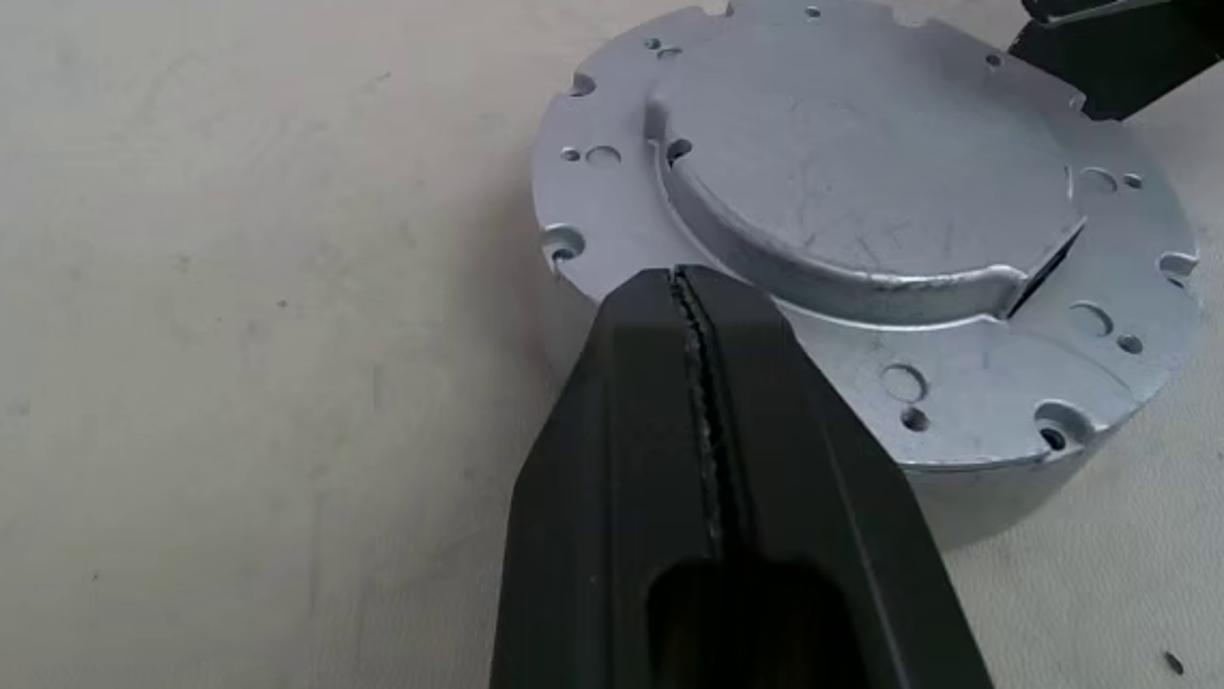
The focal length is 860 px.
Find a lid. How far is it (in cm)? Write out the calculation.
Location: (870, 174)
Edges: (584, 60), (1170, 375)
Apparent size = sqrt((1170 - 584)**2 + (375 - 60)**2) = 665 px
Real size ~ 9.2 cm
Distance from the camera = focal length * real size / apparent size = 860 * 9.2 / 665 = 11.9 cm
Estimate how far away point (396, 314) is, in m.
0.14
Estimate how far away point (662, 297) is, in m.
0.09
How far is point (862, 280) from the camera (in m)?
0.10
